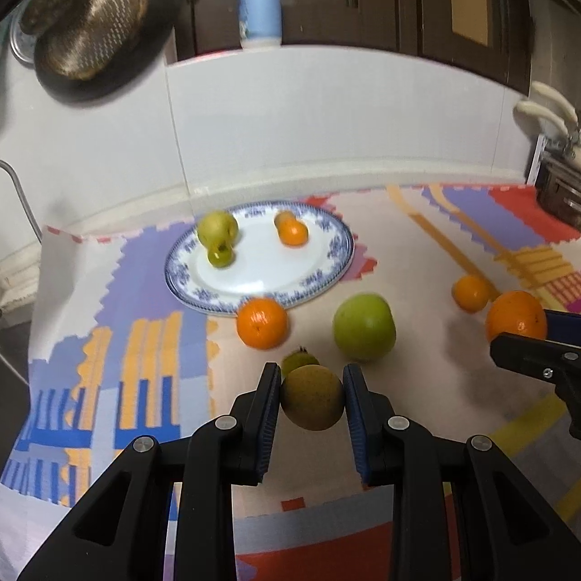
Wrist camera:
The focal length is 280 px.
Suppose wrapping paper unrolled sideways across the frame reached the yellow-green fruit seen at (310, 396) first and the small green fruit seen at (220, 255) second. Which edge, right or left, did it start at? right
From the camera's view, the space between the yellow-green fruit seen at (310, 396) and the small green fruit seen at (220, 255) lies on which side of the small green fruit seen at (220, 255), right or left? right
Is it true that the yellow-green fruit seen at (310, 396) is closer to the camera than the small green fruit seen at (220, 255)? yes
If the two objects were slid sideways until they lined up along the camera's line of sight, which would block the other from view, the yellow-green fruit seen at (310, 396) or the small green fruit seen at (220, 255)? the yellow-green fruit
